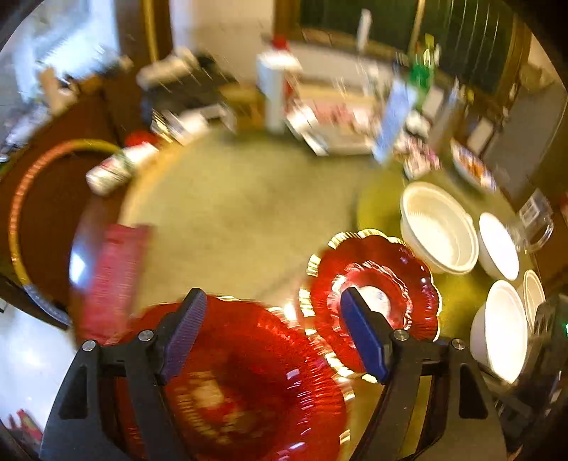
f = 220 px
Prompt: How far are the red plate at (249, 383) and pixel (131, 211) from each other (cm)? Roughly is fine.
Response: About 31cm.

